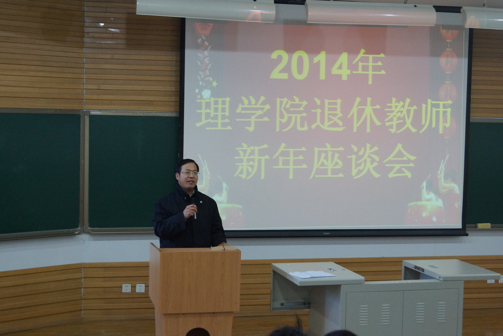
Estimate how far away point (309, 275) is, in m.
6.388
